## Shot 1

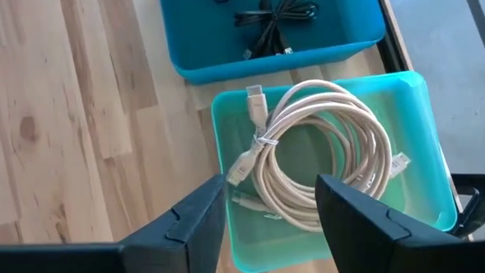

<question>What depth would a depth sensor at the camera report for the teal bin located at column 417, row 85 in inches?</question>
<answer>12.4 inches from the camera.</answer>
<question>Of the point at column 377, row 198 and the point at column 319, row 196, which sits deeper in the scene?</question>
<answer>It would be the point at column 377, row 198.</answer>
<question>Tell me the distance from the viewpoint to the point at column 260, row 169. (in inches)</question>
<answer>It's 11.1 inches away.</answer>
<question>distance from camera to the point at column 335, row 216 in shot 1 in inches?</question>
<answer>About 3.4 inches from the camera.</answer>
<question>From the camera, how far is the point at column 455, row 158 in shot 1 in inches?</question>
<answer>It's 50.8 inches away.</answer>
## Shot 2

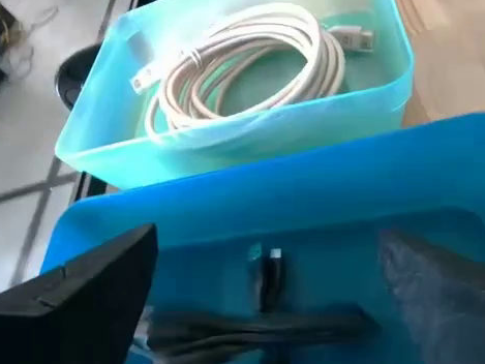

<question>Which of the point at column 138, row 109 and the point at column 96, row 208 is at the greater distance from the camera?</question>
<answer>The point at column 138, row 109, by depth.</answer>
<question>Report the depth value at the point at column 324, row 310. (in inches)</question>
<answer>7.4 inches, roughly.</answer>
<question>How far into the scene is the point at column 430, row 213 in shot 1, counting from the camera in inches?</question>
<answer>The point at column 430, row 213 in shot 1 sits about 12.5 inches away.</answer>
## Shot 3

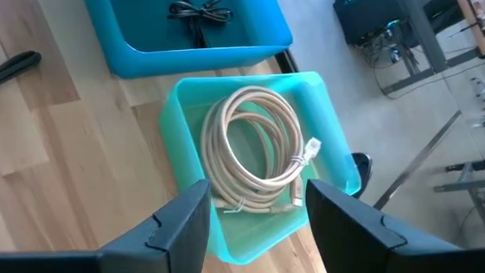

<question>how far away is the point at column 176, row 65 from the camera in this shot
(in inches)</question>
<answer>The camera is 12.6 inches from the point at column 176, row 65.</answer>
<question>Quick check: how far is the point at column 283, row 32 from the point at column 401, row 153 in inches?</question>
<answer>Approximately 102.9 inches.</answer>
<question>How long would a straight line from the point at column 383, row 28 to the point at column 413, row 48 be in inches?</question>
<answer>Around 17.9 inches.</answer>
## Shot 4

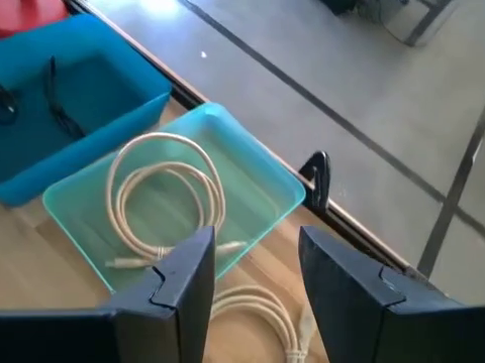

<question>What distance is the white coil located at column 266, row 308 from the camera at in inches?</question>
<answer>Its depth is about 15.6 inches.</answer>
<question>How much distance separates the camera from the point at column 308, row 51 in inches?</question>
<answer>I'd estimate 86.6 inches.</answer>
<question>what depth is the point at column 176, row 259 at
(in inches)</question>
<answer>3.1 inches, roughly.</answer>
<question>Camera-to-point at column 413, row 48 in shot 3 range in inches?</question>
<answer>Around 104.0 inches.</answer>
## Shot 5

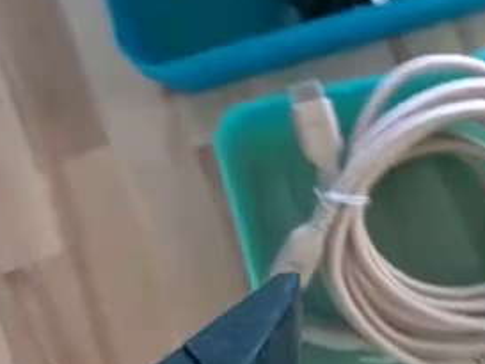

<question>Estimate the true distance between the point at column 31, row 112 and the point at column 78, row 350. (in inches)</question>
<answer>Roughly 5.6 inches in a straight line.</answer>
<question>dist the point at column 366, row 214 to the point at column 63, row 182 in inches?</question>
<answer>roughly 7.0 inches</answer>
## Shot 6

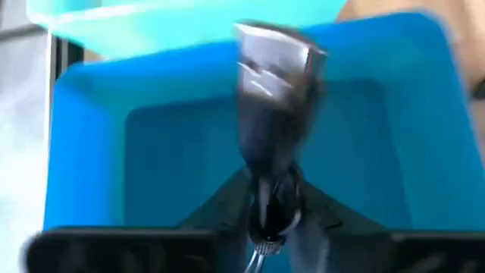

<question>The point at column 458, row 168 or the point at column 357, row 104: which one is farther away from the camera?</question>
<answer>The point at column 357, row 104 sits farther back.</answer>
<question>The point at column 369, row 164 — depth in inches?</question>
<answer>That's 7.6 inches.</answer>
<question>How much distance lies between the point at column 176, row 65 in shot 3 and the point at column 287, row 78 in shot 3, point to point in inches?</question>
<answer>approx 6.1 inches</answer>
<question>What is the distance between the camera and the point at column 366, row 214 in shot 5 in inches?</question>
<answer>Its depth is about 13.4 inches.</answer>
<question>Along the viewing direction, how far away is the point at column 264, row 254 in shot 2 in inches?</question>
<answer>It's 8.6 inches away.</answer>
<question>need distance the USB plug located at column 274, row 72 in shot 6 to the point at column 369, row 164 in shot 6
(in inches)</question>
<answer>Estimated: 6.5 inches.</answer>
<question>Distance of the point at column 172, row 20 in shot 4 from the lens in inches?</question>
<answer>Maybe 77.8 inches.</answer>
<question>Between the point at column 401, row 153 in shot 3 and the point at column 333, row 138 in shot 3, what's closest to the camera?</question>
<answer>Should be the point at column 333, row 138 in shot 3.</answer>
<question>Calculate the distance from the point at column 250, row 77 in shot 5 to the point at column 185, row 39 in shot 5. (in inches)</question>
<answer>Roughly 1.8 inches.</answer>
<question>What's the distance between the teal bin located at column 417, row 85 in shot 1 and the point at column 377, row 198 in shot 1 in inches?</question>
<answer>Roughly 5.8 inches in a straight line.</answer>
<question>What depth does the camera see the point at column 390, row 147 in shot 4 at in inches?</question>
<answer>It's about 76.1 inches away.</answer>
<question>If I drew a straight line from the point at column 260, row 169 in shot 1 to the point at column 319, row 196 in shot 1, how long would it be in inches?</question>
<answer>My estimate is 7.1 inches.</answer>
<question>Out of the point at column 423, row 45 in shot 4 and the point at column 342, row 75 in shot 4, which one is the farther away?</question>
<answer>My answer is the point at column 423, row 45 in shot 4.</answer>
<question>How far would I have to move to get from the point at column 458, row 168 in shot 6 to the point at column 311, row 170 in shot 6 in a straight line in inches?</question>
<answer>About 3.6 inches.</answer>
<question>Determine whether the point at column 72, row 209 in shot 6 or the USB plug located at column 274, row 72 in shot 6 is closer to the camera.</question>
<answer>Pretty sure it's the USB plug located at column 274, row 72 in shot 6.</answer>
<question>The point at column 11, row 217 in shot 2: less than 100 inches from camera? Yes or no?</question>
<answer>yes</answer>
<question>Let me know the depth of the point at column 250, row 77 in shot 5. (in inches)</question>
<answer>14.2 inches, roughly.</answer>
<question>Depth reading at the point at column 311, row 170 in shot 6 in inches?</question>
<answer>Its depth is about 7.8 inches.</answer>
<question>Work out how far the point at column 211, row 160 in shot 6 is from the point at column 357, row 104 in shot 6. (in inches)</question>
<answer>5.2 inches</answer>
